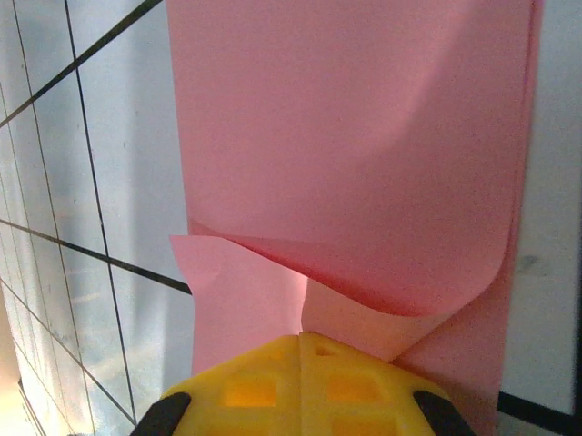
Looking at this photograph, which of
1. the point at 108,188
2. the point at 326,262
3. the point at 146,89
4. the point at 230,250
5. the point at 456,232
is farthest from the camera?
the point at 108,188

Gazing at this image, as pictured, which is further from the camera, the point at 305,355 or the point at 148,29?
the point at 148,29

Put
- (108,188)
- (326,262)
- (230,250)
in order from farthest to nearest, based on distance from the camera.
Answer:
(108,188), (230,250), (326,262)

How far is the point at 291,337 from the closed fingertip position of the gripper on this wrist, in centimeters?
0.9

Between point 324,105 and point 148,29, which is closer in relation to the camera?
point 324,105

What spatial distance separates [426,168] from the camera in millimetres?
62

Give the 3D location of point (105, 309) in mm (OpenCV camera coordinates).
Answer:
(-110, 52, 211)

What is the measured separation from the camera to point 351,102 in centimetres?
7.0

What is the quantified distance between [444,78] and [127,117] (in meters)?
0.128

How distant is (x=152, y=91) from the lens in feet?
0.418

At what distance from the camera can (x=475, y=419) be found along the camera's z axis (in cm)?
6.5

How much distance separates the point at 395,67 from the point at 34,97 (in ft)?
0.882

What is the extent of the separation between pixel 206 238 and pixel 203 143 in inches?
1.17

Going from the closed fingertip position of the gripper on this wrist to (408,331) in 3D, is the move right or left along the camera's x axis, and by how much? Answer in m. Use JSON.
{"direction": "right", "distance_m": 0.021}

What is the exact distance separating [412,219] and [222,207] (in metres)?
0.060

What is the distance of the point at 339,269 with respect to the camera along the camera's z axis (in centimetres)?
7.9

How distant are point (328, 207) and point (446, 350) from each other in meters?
0.036

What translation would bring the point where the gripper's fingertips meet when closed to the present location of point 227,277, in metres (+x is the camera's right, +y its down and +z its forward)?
(-0.022, -0.017, 0.018)

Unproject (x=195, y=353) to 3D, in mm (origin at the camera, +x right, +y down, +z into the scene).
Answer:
(-36, 50, 135)

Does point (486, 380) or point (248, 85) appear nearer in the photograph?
point (486, 380)

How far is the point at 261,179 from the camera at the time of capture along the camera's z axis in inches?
3.63

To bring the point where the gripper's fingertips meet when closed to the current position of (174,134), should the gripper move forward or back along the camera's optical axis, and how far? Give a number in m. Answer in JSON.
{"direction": "forward", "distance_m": 0.029}

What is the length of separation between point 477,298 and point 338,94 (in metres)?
0.046

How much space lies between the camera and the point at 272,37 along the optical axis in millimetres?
82

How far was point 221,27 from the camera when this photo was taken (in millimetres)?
94

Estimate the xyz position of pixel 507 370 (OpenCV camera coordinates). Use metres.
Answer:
(0.037, 0.025, 0.060)

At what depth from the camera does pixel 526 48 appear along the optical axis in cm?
5.0
